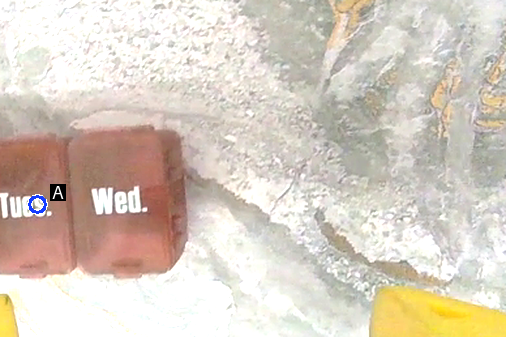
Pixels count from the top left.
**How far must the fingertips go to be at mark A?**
About 67 mm.

